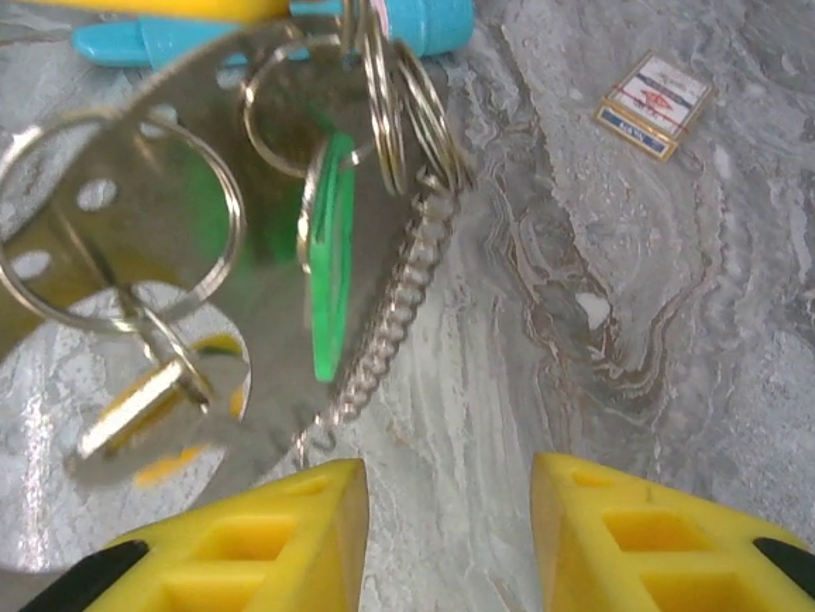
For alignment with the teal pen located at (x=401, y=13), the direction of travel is left.
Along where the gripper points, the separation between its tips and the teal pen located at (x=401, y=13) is 31.0 centimeters.
